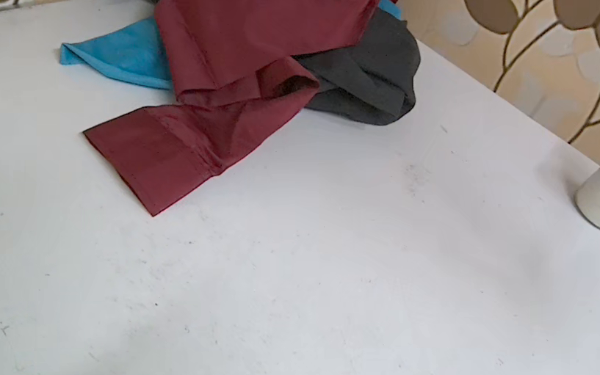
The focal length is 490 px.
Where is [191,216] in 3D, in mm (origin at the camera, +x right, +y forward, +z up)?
(-87, 404, -22)

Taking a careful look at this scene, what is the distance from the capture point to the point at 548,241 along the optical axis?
51.5cm

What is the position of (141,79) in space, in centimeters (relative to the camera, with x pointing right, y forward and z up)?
(-15.6, 49.2, 10.0)

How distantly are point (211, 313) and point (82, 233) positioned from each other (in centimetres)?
11.0

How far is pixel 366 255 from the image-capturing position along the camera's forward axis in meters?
0.430

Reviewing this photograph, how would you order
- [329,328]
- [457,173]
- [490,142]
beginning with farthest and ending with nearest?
[490,142], [457,173], [329,328]

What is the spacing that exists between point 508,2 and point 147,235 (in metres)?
0.613

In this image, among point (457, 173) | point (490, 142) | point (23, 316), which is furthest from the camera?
point (490, 142)

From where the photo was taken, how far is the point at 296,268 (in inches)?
15.71

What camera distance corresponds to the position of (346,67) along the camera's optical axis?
20.47 inches

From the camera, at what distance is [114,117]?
1.476 ft

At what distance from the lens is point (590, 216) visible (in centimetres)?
55.7

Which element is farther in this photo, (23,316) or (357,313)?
(357,313)

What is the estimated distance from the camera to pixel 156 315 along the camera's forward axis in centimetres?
33.9

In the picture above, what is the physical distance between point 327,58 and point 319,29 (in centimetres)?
3.0

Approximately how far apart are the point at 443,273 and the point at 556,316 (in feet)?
0.366

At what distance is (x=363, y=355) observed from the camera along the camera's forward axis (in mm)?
362

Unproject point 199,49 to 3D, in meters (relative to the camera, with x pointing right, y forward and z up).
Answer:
(-0.105, 0.520, 0.136)

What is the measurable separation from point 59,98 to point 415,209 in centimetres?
34.8

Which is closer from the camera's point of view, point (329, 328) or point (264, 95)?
point (329, 328)

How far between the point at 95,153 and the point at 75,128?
3.3cm

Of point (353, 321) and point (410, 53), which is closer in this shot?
point (353, 321)

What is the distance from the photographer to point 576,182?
61.0 centimetres
